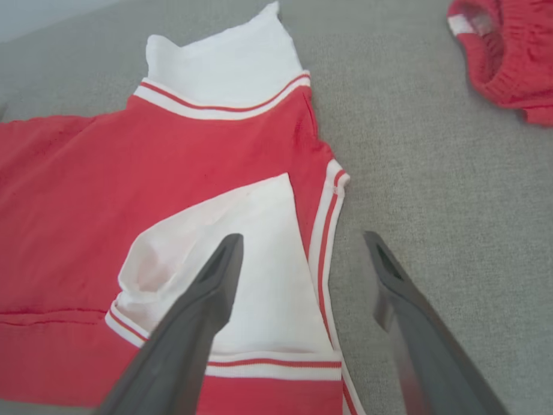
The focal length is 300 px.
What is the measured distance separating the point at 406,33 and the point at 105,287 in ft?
0.99

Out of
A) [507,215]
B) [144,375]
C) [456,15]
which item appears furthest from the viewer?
[456,15]

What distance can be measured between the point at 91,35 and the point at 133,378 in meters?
0.41

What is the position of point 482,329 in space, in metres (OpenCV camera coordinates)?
(0.119, 0.070, 0.151)

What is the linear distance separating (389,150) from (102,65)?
11.46 inches

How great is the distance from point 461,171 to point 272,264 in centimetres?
13.7

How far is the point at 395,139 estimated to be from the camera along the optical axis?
20.1 cm

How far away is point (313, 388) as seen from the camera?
0.16 m

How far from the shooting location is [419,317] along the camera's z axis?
0.07 metres

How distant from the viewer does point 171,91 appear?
26.6cm

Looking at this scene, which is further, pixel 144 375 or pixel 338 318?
pixel 338 318

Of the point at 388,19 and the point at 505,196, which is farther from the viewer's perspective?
the point at 388,19

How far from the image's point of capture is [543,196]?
0.536 feet

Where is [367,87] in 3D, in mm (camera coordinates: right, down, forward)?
(69, -91, 224)

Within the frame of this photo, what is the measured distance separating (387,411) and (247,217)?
0.15 meters

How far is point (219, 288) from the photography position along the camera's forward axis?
0.273ft

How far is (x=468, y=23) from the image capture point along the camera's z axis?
0.704ft

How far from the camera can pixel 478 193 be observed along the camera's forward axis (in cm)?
17.4

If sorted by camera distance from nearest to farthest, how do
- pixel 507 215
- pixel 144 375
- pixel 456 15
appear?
pixel 144 375 < pixel 507 215 < pixel 456 15

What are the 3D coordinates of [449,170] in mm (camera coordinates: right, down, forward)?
(113, -25, 184)

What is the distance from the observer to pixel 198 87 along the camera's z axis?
0.862 feet

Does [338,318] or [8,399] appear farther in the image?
[8,399]

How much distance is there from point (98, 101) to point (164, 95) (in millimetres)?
76
